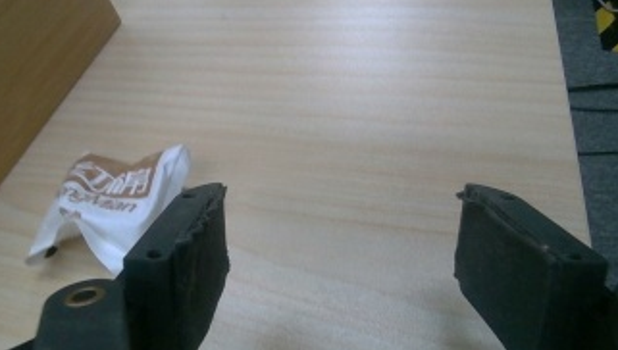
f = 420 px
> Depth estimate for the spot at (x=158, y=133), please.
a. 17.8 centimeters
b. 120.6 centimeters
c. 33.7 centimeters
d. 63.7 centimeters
a.
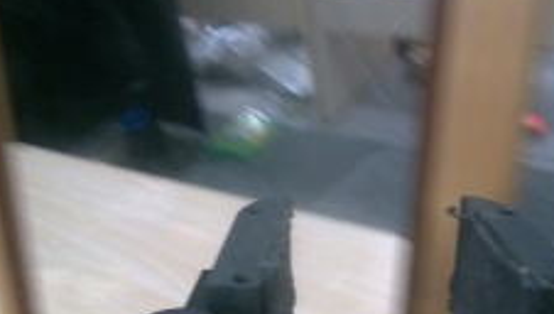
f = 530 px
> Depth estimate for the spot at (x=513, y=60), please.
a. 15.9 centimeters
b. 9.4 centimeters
b.
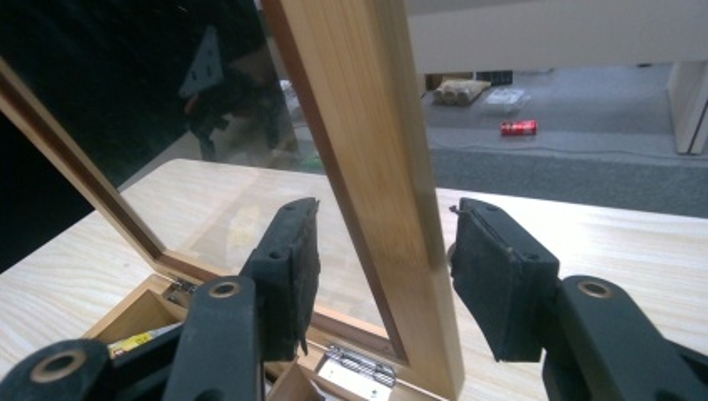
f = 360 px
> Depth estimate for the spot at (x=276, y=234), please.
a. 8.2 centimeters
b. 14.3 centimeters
a.
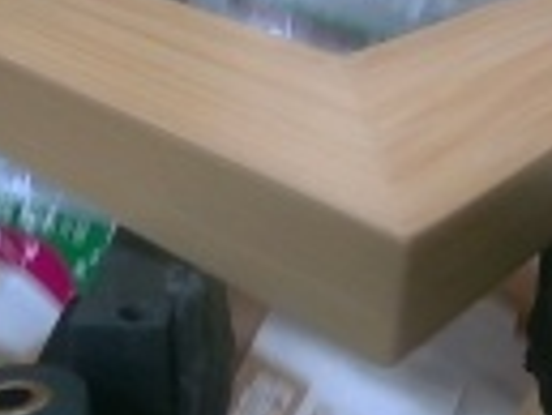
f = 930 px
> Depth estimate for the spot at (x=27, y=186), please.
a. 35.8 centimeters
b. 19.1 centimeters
b.
